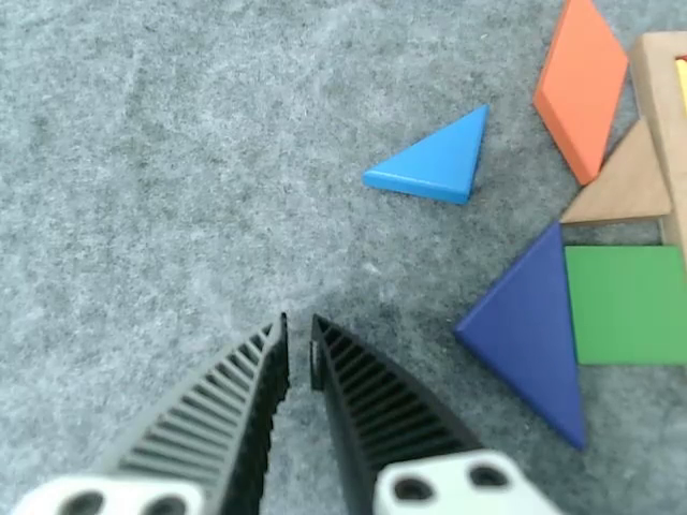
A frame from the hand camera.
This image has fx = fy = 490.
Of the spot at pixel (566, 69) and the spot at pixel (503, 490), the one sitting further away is the spot at pixel (566, 69).
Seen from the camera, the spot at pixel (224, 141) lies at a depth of 157 millimeters.
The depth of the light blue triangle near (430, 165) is 146 millimeters.
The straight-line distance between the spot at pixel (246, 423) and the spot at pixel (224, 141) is 97 millimeters.
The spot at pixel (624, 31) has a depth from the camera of 161 millimeters.
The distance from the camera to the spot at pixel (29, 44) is 163 millimeters.
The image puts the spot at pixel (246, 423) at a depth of 88 millimeters.
